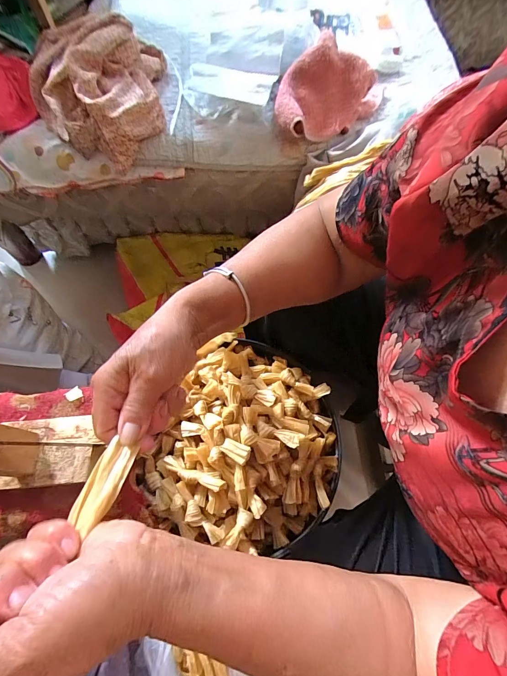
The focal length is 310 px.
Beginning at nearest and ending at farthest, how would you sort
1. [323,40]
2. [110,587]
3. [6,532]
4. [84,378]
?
[110,587] → [6,532] → [323,40] → [84,378]

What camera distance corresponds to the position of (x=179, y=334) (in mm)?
247

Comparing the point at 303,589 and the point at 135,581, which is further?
the point at 303,589

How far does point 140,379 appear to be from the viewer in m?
0.22

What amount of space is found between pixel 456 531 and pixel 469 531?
0.041ft

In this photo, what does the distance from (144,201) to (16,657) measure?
2.300 ft

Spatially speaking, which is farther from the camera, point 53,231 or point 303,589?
point 53,231

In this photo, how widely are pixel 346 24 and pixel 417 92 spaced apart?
0.21m

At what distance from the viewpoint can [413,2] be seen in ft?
2.54

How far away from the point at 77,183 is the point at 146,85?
0.21m

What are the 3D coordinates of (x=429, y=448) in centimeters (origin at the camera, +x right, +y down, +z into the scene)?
(13.2, 8.4, 23.2)

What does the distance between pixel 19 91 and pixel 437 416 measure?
84.0 centimetres

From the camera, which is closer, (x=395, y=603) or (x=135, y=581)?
(x=135, y=581)

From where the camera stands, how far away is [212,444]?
0.38 meters

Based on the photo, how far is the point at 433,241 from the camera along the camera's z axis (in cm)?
21.7

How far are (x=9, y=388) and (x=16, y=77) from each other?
57.8 cm

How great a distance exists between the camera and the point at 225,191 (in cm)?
64.0

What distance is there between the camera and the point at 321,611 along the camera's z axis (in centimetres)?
19.1

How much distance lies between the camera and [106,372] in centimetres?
22.5

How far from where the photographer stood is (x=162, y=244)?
0.90 meters

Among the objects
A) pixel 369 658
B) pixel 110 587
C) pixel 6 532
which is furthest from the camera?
pixel 6 532

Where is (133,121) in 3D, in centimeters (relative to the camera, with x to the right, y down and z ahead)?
(-20.4, -36.0, 54.5)

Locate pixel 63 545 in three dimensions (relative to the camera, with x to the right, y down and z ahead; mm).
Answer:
(-113, 123, 171)
